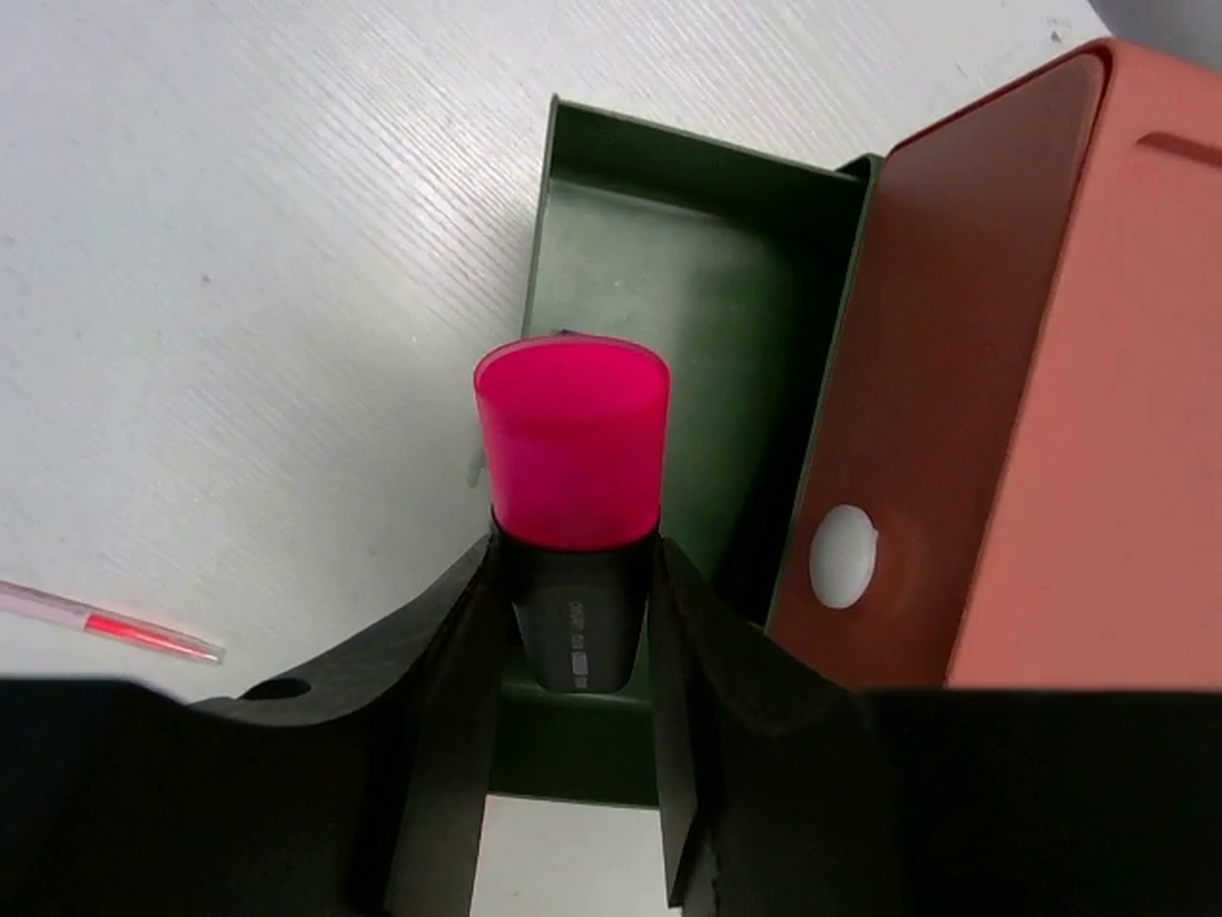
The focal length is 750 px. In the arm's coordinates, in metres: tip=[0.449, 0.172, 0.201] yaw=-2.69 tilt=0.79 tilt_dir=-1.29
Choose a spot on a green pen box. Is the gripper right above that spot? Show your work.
Green pen box: at (701, 249)
Spot straight below the gripper: (579, 553)
Offset right in the image ≈ 0.053 m
Offset up in the image ≈ 0.079 m
Image right, in the arm's axes = (cos(yaw), sin(yaw)) = (cos(-2.69), sin(-2.69)) = (-0.900, -0.436)
Image up, in the arm's axes = (-sin(yaw), cos(yaw)) = (0.436, -0.900)
Move = offset right × image right + offset up × image up = 0.053 × (-0.900, -0.436) + 0.079 × (0.436, -0.900) = (-0.013, -0.094) m
Goal = tip + move = (0.449, 0.172) + (-0.013, -0.094) = (0.436, 0.078) m
Length of the move = √((-0.013)² + (-0.094)²) = 0.095 m
Lined up (within 0.02 m)? 0.095 ≥ 0.02, so no
